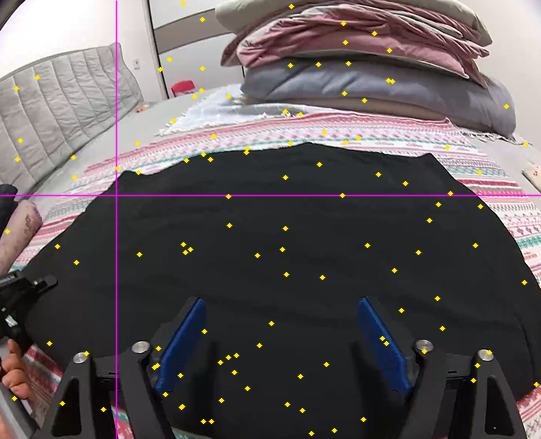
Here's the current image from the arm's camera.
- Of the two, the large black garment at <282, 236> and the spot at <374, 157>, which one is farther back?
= spot at <374, 157>
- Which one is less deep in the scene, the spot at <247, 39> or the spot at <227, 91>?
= spot at <247, 39>
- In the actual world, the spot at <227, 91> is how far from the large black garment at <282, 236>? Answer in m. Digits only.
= 1.010
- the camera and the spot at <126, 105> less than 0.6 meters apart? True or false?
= false
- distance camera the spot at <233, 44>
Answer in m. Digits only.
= 0.609
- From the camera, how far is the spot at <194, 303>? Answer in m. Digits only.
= 0.110
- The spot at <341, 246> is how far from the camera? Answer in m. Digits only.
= 0.220
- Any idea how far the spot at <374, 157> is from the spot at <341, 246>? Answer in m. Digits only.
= 0.179
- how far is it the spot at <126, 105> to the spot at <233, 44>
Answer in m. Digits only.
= 1.031
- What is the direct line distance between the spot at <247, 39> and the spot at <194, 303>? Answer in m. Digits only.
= 0.740
